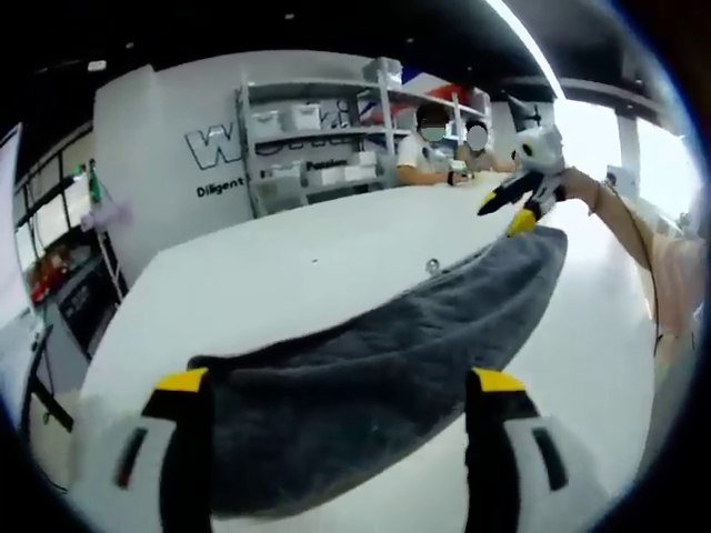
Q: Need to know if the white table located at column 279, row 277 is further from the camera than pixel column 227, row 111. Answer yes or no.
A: no
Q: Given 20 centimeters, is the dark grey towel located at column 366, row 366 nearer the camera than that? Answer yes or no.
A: yes
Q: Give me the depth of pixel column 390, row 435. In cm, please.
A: about 12.8 centimeters
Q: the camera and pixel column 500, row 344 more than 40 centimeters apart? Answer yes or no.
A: no
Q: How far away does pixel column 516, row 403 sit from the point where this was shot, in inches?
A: about 2.4 inches
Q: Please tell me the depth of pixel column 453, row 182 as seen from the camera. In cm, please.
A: about 118.0 centimeters
